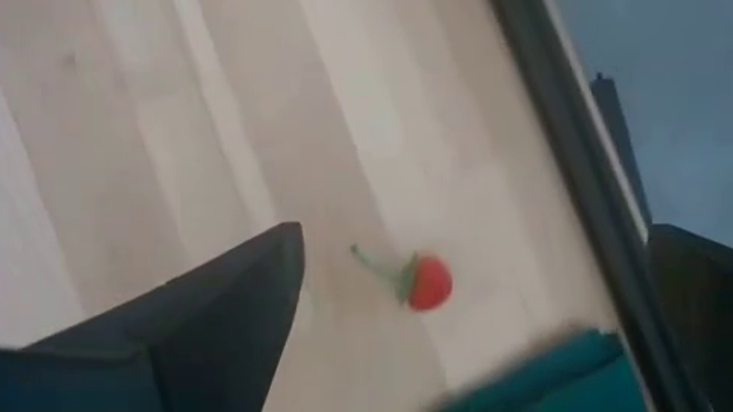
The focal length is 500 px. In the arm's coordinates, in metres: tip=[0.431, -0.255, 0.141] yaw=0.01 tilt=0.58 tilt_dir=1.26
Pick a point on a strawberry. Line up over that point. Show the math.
Strawberry: at (423, 280)
Where the gripper would land: (382, 265)
Error right in the image ≈ 0.018 m
Error up in the image ≈ -0.008 m
Image right, in the arm's axes = (cos(yaw), sin(yaw)) = (cos(0.01), sin(0.01)) = (1.000, 0.010)
Image up, in the arm's axes = (-sin(yaw), cos(yaw)) = (-0.010, 1.000)
Move = error right * image right + error up * image up = 0.018 * (1.000, 0.010) + (-0.008) * (-0.010, 1.000) = (0.018, -0.008) m
Goal = tip + move = (0.431, -0.255) + (0.018, -0.008) = (0.449, -0.263) m
Length of the move = sqrt(0.018^2 + (-0.008)^2) = 0.01970 m
Lined up to begin with (within 0.02 m)? 0.01970 < 0.02, so yes
